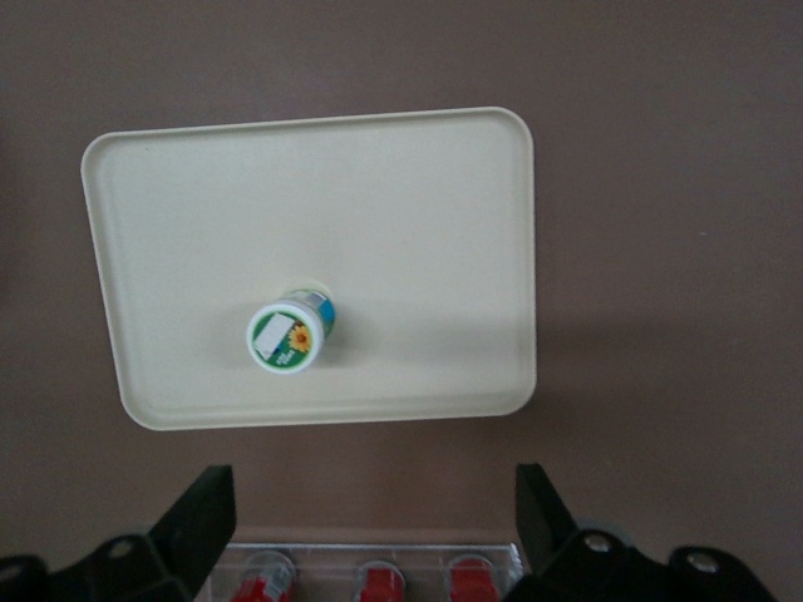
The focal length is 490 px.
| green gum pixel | [294, 334] |
